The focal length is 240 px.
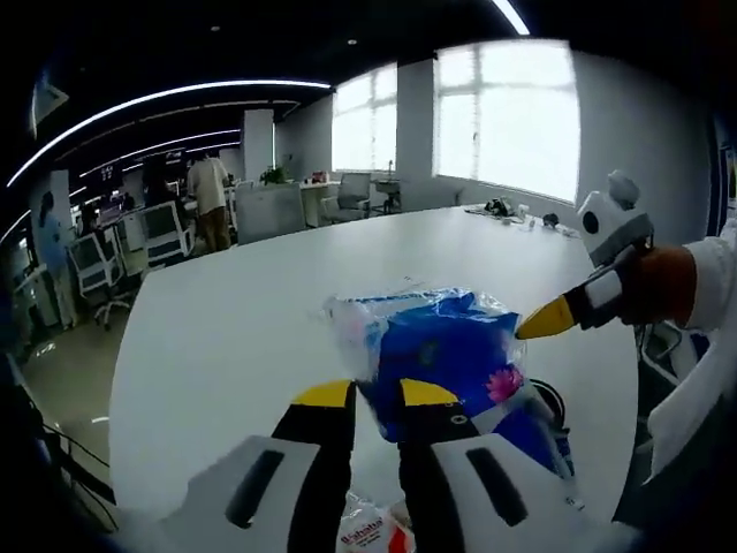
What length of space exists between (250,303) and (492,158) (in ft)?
8.578

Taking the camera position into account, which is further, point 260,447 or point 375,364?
point 375,364

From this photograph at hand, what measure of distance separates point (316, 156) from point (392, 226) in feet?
14.644

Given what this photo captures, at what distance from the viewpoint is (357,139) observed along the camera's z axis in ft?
11.937

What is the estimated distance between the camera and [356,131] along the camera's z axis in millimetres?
3604

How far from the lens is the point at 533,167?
1858 millimetres

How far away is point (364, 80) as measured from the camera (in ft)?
10.183

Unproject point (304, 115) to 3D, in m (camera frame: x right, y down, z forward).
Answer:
(-1.656, -3.668, 4.609)

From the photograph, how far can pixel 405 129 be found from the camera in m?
2.808

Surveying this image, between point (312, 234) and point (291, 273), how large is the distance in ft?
1.186

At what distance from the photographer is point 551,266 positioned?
0.695 meters

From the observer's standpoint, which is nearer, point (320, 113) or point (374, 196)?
point (374, 196)

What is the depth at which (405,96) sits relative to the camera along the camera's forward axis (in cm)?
261.4

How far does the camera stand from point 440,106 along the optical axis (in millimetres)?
2387

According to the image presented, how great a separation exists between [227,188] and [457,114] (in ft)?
9.035

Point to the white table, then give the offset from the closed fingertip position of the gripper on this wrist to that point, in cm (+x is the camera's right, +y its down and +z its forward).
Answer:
[230, 323], offset (-28.4, 4.7, 28.8)

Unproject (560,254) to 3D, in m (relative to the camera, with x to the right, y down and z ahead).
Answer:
(0.798, -0.085, 0.828)

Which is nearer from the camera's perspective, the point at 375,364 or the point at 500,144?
the point at 375,364
